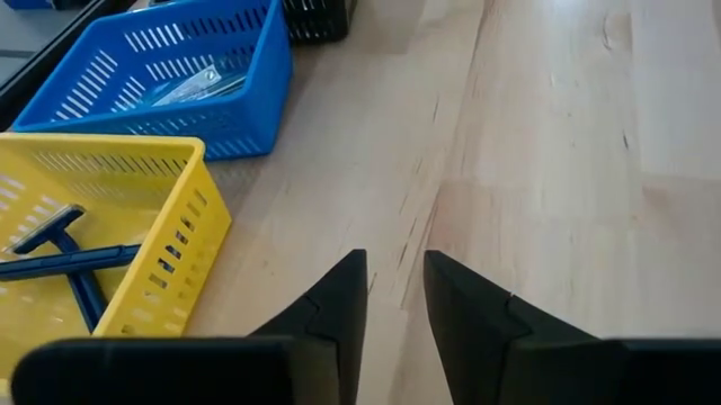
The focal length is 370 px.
Question: For alignment with the yellow bin at (136,178), how should the TCP move across and up or down in its own frame? Round it.
Answer: The move is 0.14 metres left and 0.00 metres up.

Question: How far apart are the jaw tips and the blue bin at (141,50)? Round it.
Answer: 0.29 metres.

Question: Distance from the jaw tips to the yellow bin at (136,178) along the approach axis? Round it.
Answer: Roughly 0.10 metres ahead of the tips.

